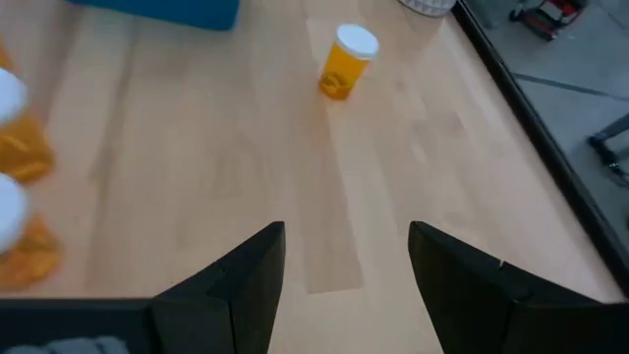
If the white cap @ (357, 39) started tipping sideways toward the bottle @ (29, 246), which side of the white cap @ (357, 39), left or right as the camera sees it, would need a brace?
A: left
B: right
A
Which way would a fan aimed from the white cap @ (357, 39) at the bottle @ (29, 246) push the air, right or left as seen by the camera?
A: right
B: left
B
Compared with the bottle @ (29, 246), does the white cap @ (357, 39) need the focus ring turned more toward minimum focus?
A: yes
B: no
B
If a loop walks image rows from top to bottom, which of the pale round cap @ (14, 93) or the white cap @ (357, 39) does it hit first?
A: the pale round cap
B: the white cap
B
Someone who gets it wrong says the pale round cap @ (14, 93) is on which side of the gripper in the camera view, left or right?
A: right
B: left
A
